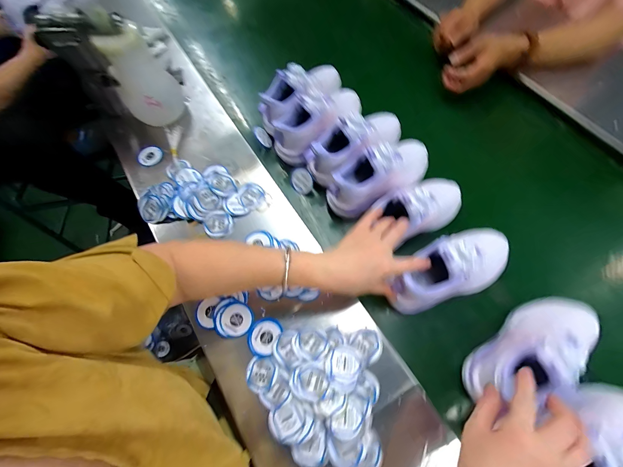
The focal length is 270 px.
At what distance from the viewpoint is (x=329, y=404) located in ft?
1.184

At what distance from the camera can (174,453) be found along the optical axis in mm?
248

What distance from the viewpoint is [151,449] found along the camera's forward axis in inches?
9.32

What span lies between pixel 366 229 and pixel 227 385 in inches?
13.63

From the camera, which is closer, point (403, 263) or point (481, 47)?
point (403, 263)

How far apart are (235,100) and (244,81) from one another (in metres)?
0.145

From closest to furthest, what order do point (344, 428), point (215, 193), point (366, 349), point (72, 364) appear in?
point (72, 364) → point (344, 428) → point (366, 349) → point (215, 193)

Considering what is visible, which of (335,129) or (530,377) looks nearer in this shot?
(530,377)

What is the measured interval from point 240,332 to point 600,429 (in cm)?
44.6

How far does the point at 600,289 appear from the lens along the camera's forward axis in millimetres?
515

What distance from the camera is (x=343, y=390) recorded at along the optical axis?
367 mm

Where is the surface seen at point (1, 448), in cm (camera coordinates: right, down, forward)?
(-18.2, 12.6, 16.0)

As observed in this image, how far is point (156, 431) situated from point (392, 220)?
0.355 metres

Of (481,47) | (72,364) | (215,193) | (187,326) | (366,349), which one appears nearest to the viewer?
(72,364)

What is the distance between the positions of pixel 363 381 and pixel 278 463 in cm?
21.1

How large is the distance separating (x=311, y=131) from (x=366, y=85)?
0.944 ft

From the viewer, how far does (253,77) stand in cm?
75.7

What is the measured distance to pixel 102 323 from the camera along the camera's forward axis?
238 millimetres

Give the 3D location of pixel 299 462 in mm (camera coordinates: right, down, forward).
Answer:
(-15, 288, 342)

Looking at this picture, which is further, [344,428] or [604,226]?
[604,226]

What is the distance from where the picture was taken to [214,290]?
1.195 ft

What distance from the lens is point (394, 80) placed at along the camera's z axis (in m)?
0.674

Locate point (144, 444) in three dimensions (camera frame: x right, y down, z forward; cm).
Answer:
(-14.4, 18.1, 23.4)
